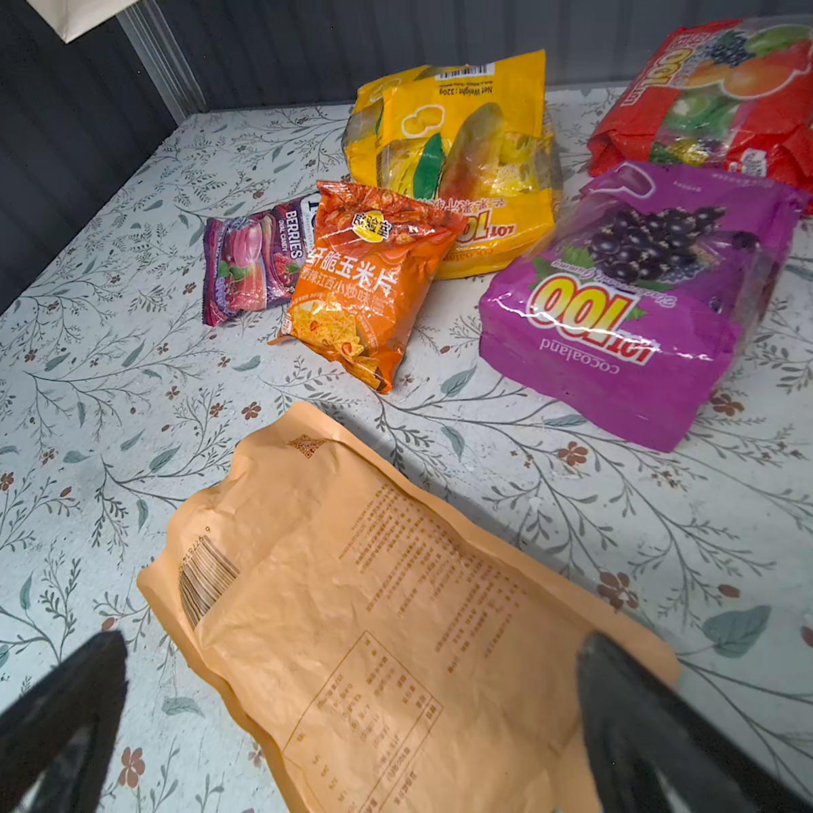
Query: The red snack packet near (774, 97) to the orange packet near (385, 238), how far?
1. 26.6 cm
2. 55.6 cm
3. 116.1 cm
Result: 1
